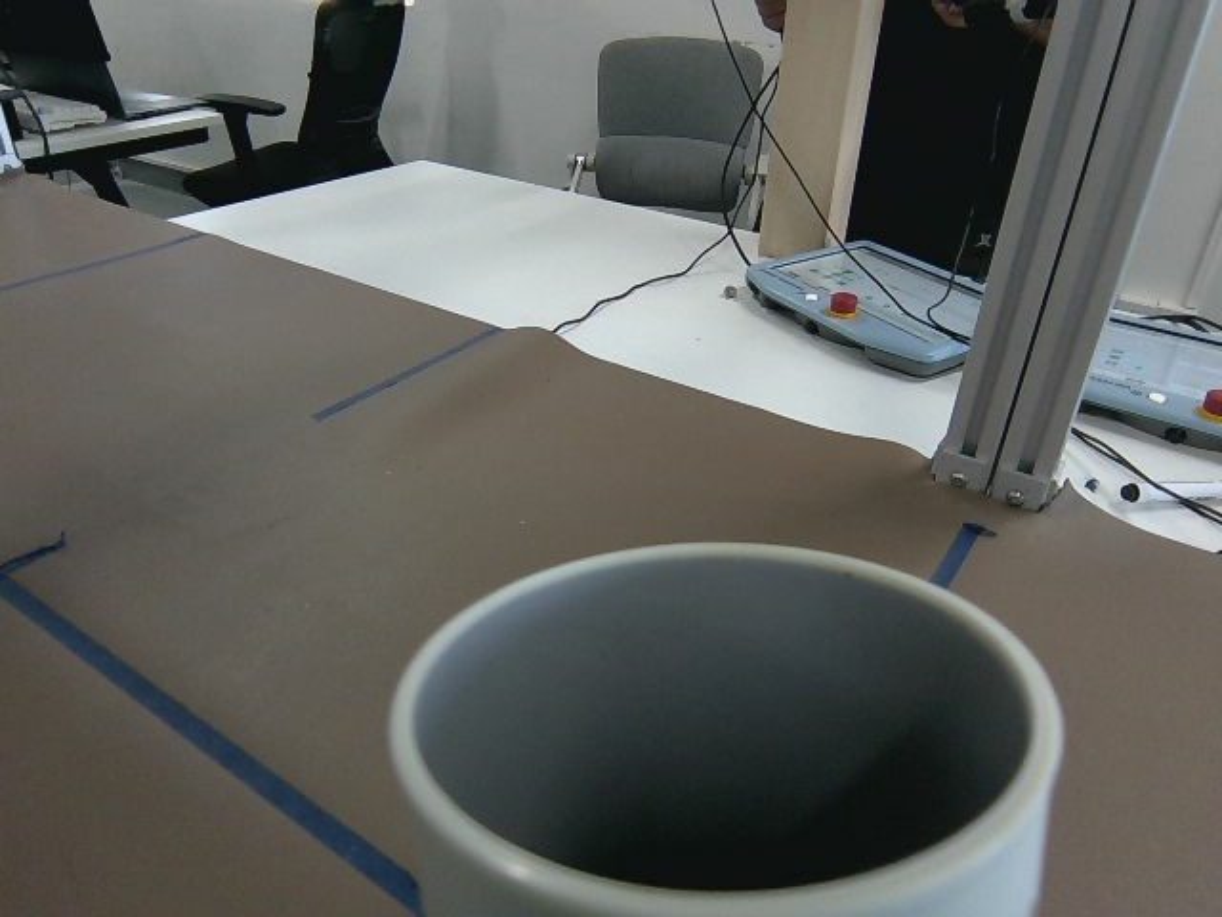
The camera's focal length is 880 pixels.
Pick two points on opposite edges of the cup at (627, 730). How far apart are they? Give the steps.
Real size ≈ 8.6 cm
Endpoints: (390, 730), (1060, 730)
Apparent size = 1060 − 390 = 670 px
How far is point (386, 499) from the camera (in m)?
0.52
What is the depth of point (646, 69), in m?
2.29
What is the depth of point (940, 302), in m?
0.98
